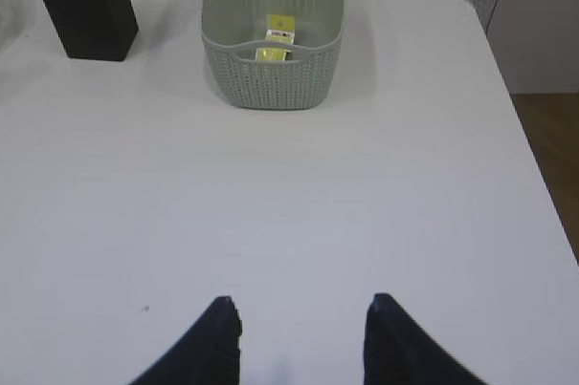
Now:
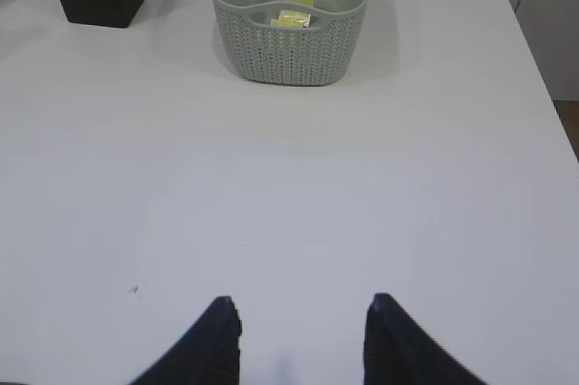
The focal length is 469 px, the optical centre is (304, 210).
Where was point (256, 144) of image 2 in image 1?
[247, 168]
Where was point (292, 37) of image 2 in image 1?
[276, 70]
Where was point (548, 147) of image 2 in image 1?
[513, 158]
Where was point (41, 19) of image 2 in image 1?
[42, 56]
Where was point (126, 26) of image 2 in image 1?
[123, 59]
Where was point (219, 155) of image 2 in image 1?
[215, 180]
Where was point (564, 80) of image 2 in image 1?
[544, 74]
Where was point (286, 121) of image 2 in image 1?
[274, 145]
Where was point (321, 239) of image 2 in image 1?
[310, 254]
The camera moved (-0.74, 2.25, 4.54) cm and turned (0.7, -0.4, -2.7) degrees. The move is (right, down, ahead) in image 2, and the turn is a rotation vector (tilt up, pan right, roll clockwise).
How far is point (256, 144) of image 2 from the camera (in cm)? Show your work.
Match in image 1: (247, 168)
Lens distortion: small
Without the rotation = (247, 168) rotated by (-0.7, 0.4, 2.7) degrees = (252, 171)
Disparity in y = 171 − 144 = 27 px
Pixels from centre = 171 − 210 = -39 px
Depth = (focal length × move down − pixels from centre × move ahead) ÷ disparity = (469 × 2.25 − (-39) × 4.54) ÷ 27 = (1055.25 − (-177.06)) ÷ 27 = 1232.31 ÷ 27 = 45.6 cm
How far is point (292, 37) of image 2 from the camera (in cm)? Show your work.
Match in image 1: (276, 70)
Lens distortion: small
Without the rotation = (276, 70) rotated by (-0.7, 0.4, 2.7) degrees = (286, 75)
Disparity in y = 75 − 37 = 38 px
Pixels from centre = 75 − 210 = -135 px
Depth = (focal length × move down − pixels from centre × move ahead) ÷ disparity = (469 × 2.25 − (-135) × 4.54) ÷ 38 = (1055.25 − (-612.9)) ÷ 38 = 1668.15 ÷ 38 = 43.9 cm
